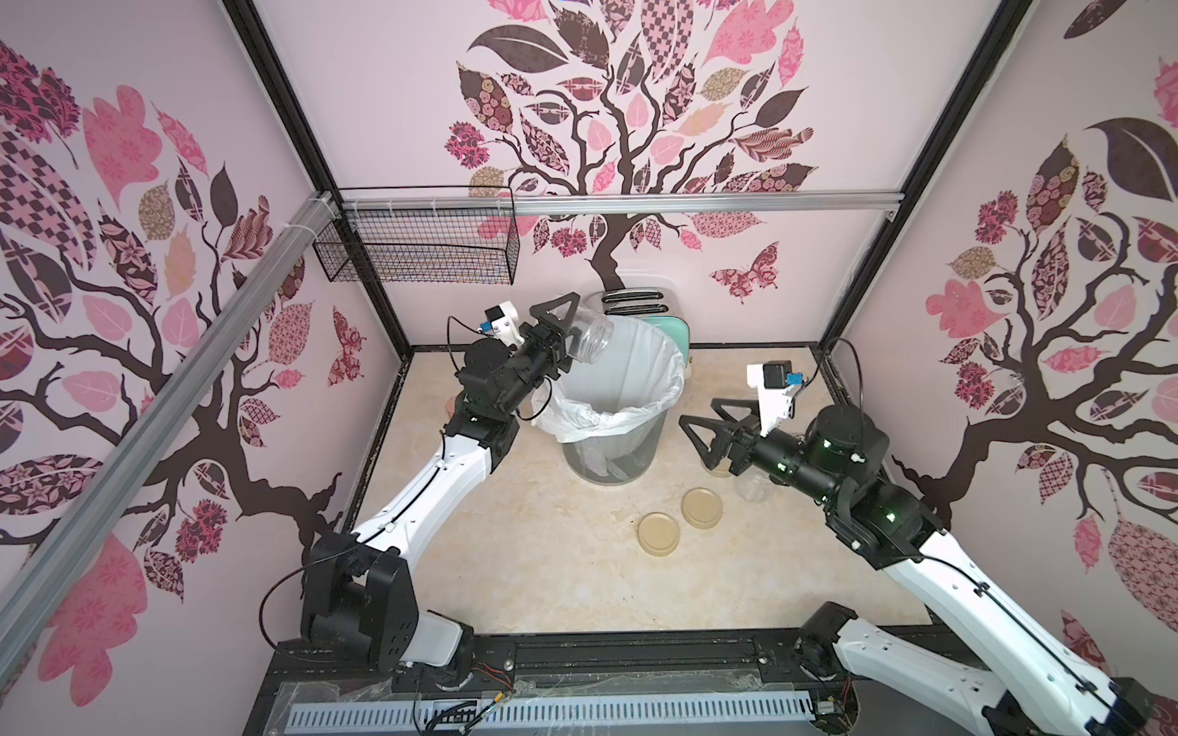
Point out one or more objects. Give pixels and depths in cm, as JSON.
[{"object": "black wire basket", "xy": [407, 234], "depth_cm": 96.2}]
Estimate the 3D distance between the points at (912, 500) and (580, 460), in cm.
57.2
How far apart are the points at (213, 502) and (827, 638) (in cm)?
92.2
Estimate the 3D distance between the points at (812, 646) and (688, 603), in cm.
22.0
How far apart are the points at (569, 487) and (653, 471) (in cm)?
19.2
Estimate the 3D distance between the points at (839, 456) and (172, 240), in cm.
87.0
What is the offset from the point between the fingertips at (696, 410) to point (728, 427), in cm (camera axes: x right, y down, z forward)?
1.7, 1.6, -10.0
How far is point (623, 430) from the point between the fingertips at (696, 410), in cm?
16.0
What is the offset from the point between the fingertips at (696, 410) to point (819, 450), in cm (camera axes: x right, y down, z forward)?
10.1, 3.5, -15.5
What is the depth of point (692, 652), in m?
0.772
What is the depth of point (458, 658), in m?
0.652
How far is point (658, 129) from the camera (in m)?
0.855
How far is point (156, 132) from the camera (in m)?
0.570
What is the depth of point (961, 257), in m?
0.824
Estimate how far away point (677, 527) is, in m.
0.902
